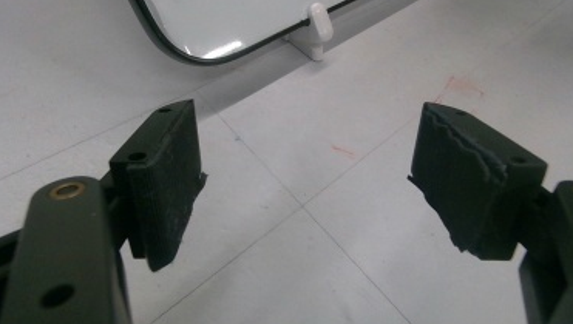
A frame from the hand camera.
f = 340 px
Point 555,159 is how far from the camera (inches)? Answer in JSON.
=> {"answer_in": 8.1}
Point 179,309 is how far from the camera (inches)? Answer in JSON.
=> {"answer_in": 5.1}
Point 272,85 is how far from the camera (inches)? Answer in JSON.
=> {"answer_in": 8.0}
Point 91,145 is how far from the camera (inches)? Answer in JSON.
=> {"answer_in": 6.4}
Point 329,295 is how far from the camera (inches)? Answer in JSON.
=> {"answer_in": 5.6}
Point 504,70 is how far from the camera (inches)? Answer in JSON.
=> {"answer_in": 9.7}
Quick one: depth of point 218,226 (inches)? Answer in JSON.
=> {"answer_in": 5.9}
